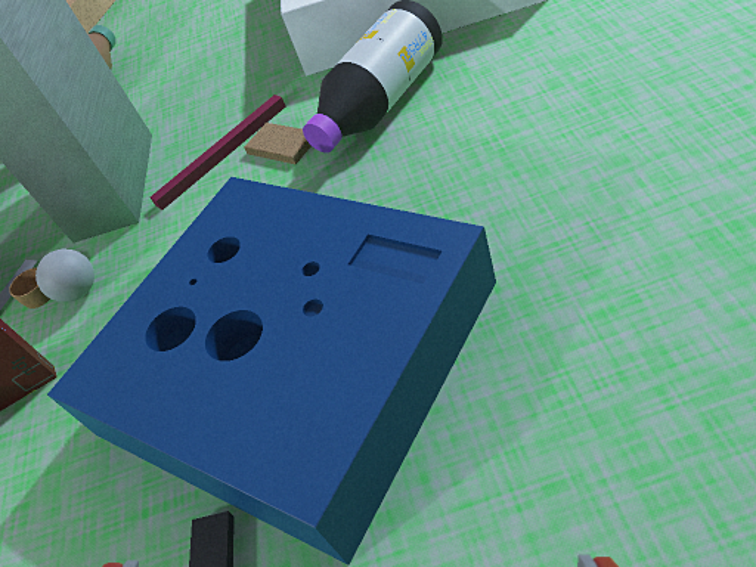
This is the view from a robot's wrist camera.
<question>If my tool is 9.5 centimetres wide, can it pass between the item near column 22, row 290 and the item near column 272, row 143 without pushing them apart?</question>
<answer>yes</answer>
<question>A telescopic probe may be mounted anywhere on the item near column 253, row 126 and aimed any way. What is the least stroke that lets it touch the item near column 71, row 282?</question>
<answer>7.8 centimetres</answer>
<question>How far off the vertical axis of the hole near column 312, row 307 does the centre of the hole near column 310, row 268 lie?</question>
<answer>3.2 centimetres</answer>
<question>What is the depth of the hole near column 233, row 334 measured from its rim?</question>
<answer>2.7 centimetres</answer>
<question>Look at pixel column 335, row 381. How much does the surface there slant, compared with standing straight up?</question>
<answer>90°</answer>
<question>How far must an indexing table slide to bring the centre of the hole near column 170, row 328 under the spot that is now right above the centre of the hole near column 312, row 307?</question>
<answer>9.5 centimetres</answer>
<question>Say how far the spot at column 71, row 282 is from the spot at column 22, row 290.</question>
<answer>7.5 centimetres</answer>
